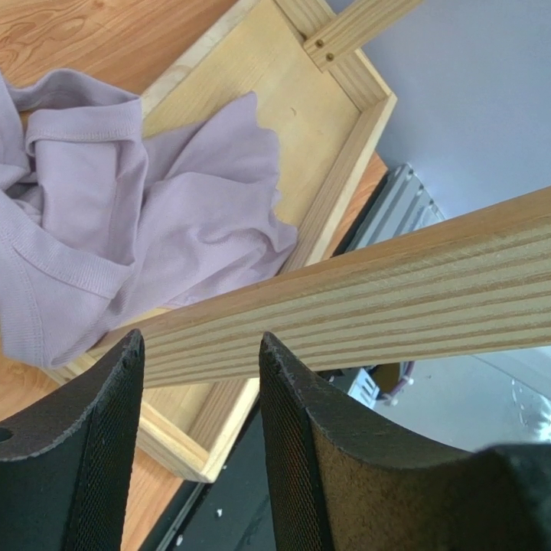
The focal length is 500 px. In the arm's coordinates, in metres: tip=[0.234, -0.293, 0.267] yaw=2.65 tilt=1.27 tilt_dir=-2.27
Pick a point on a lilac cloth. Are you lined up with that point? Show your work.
Lilac cloth: at (96, 238)
Where the gripper would land if lowered vertically: (4, 403)
Offset right in the picture ~ 0.037 m
Offset up in the picture ~ 0.117 m
Picture right, in the arm's axes = (cos(yaw), sin(yaw)) = (cos(2.65), sin(2.65)) = (-0.882, 0.472)
Picture up, in the arm's axes = (-sin(yaw), cos(yaw)) = (-0.472, -0.882)
Move = offset right * picture right + offset up * picture up = 0.037 * (-0.882, 0.472) + 0.117 * (-0.472, -0.882) = (-0.088, -0.086) m
Goal = tip + move = (0.234, -0.293) + (-0.088, -0.086) = (0.146, -0.379) m
Distance to move = sqrt((-0.088)**2 + (-0.086)**2) = 0.123 m
Lined up (within 0.02 m)? 0.123 >= 0.02, so no
